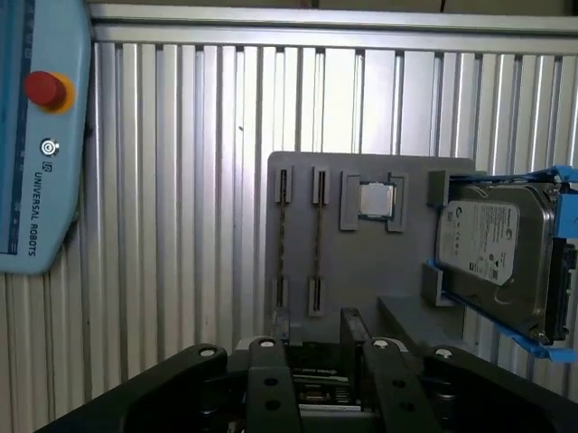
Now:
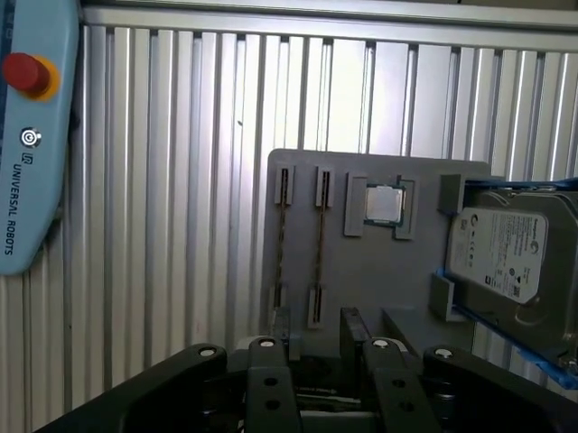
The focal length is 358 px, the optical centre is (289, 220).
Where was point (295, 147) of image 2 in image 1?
[293, 149]
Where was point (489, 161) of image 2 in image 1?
[474, 155]
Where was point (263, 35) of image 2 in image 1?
[260, 47]
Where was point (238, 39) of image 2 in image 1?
[237, 51]
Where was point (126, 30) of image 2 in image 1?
[134, 45]
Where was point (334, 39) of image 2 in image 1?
[326, 48]
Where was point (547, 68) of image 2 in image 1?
[524, 69]
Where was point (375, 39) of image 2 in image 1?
[364, 47]
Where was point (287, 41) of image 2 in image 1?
[282, 52]
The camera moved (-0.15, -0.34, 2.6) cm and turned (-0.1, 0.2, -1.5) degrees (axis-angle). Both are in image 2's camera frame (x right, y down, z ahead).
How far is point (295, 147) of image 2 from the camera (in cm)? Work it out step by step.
Same point in image 1: (293, 149)
Lens distortion: small
Corrected for the turn = (293, 149) rotated by (0.1, -0.2, 1.5) degrees = (294, 148)
Disparity in x = 294 - 295 = -1 px, too small to triangulate
Depth by eye ~ 33.1 cm
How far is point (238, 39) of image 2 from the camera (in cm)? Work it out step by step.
Same point in image 1: (237, 51)
Lens distortion: small
Corrected for the turn = (237, 51) rotated by (0.1, -0.2, 1.5) degrees = (240, 49)
Disparity in y = 49 - 39 = 10 px
Pixels from centre = 49 - 220 = -171 px
Depth = (focal length * move down - pixels from centre * move ahead) / disparity = (358 * (-0.34) - (-171) * 2.6) / 10 = (-121.72 - (-444.6)) / 10 = 322.88 / 10 = 32.3 cm
